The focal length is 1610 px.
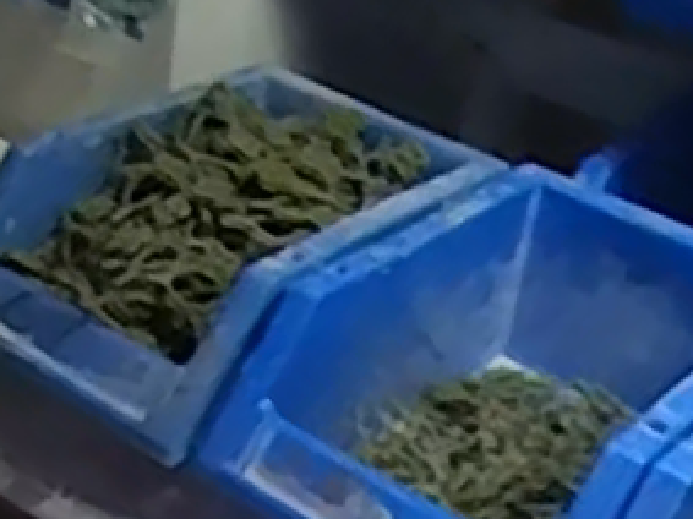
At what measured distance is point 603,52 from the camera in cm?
82.1

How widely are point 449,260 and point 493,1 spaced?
0.265 metres

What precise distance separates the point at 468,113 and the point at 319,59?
0.329 ft

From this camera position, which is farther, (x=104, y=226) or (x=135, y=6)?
(x=135, y=6)

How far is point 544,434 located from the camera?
55.6 cm

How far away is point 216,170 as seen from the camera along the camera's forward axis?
1.870 feet

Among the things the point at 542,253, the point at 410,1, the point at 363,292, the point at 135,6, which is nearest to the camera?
the point at 363,292

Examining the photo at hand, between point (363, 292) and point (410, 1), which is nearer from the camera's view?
point (363, 292)

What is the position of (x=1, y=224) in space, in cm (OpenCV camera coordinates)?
(-11.9, -1.2, 54.8)

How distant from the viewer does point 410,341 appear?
1.794 ft

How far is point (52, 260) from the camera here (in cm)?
56.3

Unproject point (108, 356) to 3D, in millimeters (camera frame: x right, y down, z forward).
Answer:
(-76, 31, 513)

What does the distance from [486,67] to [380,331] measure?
30.1cm

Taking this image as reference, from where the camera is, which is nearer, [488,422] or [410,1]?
[488,422]

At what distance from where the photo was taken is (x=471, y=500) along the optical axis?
1.690ft

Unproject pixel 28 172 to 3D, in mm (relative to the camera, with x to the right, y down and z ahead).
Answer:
(-111, -30, 555)

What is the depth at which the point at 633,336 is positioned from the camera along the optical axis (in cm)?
59.3

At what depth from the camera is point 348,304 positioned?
0.513 metres

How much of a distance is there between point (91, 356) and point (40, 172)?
81 mm

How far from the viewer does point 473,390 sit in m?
0.561

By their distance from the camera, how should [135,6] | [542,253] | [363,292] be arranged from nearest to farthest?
[363,292], [542,253], [135,6]

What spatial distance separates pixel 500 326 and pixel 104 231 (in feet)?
0.499

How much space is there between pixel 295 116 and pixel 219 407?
17.1 centimetres
